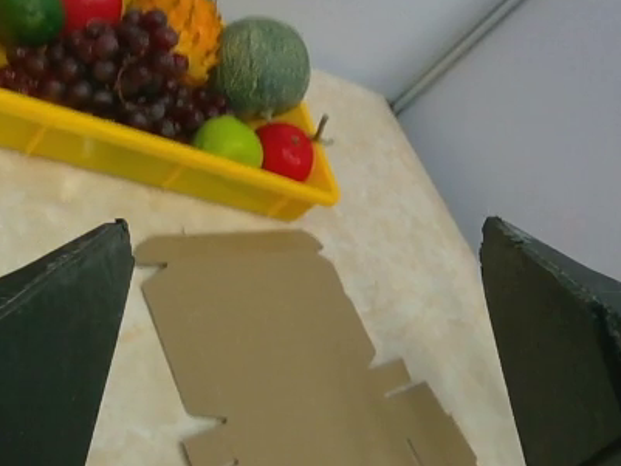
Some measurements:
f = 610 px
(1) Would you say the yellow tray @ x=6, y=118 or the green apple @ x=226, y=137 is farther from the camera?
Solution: the green apple
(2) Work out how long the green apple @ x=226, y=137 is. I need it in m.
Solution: 0.061 meters
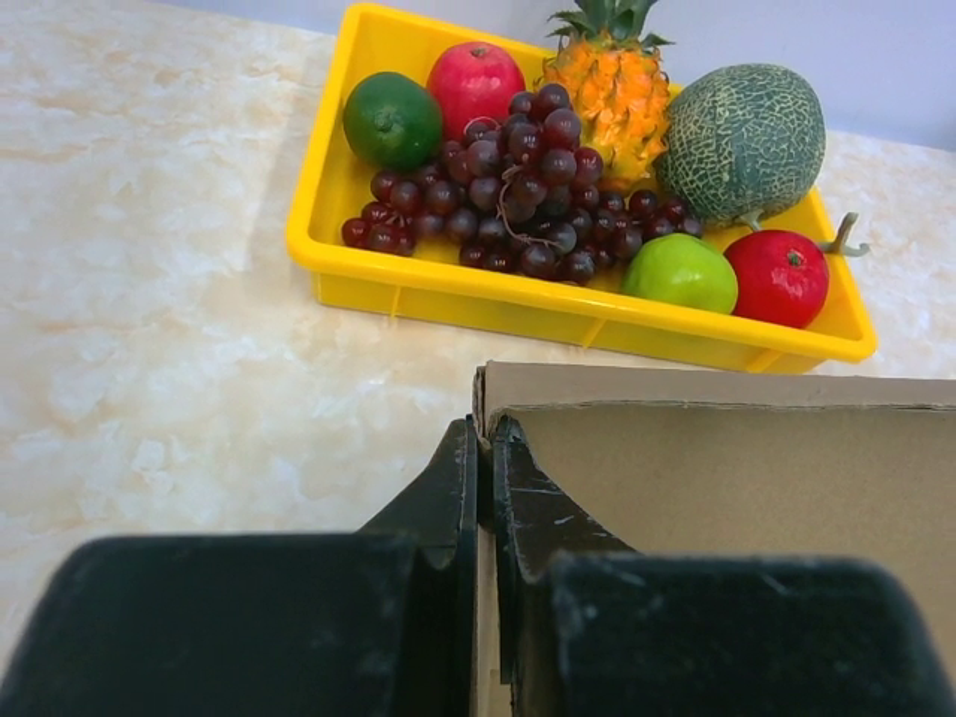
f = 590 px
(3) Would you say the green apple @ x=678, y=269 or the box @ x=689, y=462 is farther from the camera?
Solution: the green apple
